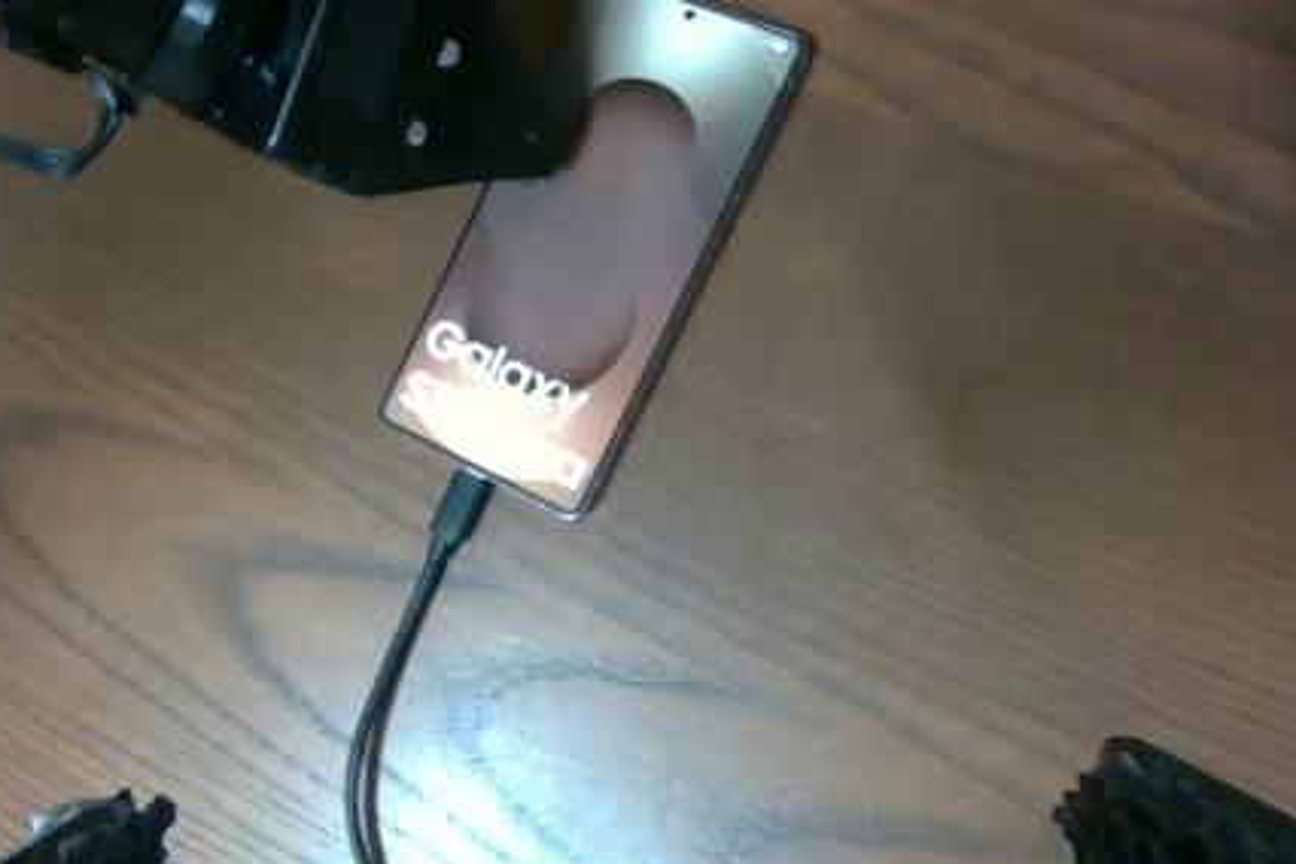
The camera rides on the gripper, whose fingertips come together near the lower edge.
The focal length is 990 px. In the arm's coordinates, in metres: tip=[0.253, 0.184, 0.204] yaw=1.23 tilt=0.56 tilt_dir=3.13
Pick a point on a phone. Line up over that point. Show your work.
Phone: at (588, 244)
Spot straight below the gripper: (726, 677)
Offset right in the image ≈ -0.042 m
Offset up in the image ≈ 0.137 m
Image right, in the arm's axes = (cos(yaw), sin(yaw)) = (cos(1.23), sin(1.23)) = (0.334, 0.942)
Image up, in the arm's axes = (-sin(yaw), cos(yaw)) = (-0.942, 0.334)
Move = offset right * image right + offset up * image up = -0.042 * (0.334, 0.942) + 0.137 * (-0.942, 0.334) = (-0.143, 0.006) m
New position = tip + move = (0.253, 0.184) + (-0.143, 0.006) = (0.110, 0.190) m
Distance to move = sqrt((-0.143)^2 + 0.006^2) = 0.143 m
Lined up to begin with (within 0.02 m)? 0.143 >= 0.02, so no
